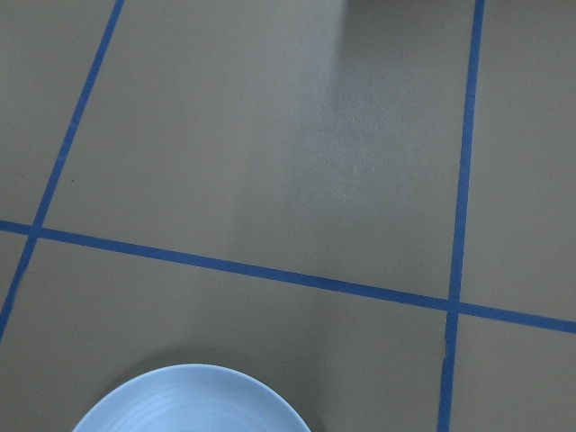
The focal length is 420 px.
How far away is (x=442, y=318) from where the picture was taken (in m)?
0.367

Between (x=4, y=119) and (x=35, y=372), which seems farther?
(x=4, y=119)

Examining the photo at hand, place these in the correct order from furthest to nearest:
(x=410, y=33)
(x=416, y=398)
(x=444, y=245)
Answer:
(x=410, y=33), (x=444, y=245), (x=416, y=398)

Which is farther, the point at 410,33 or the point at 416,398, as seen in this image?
the point at 410,33

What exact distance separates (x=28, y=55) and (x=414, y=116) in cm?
42.2

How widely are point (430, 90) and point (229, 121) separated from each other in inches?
8.20

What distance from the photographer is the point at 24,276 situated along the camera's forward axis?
390 mm

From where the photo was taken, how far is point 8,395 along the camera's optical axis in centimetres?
36.2

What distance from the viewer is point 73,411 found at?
35.7 centimetres

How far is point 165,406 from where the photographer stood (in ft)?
1.138

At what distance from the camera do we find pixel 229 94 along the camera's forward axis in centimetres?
43.5

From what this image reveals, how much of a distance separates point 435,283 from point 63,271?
34.4 centimetres

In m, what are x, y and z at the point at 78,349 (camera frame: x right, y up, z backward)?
(-0.188, -0.121, -0.371)

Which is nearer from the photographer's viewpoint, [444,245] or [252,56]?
[444,245]

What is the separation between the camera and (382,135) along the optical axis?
1.363ft

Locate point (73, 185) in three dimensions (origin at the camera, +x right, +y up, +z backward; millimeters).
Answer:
(-214, 29, -413)

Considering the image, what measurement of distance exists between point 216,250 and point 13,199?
211mm

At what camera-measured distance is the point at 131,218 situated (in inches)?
15.83

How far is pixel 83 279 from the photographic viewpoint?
388 millimetres

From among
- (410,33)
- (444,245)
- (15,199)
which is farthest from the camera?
(410,33)

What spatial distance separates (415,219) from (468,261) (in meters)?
0.060

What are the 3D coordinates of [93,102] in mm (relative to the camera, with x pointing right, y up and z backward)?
(-206, 118, -438)

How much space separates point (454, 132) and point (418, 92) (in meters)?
0.056
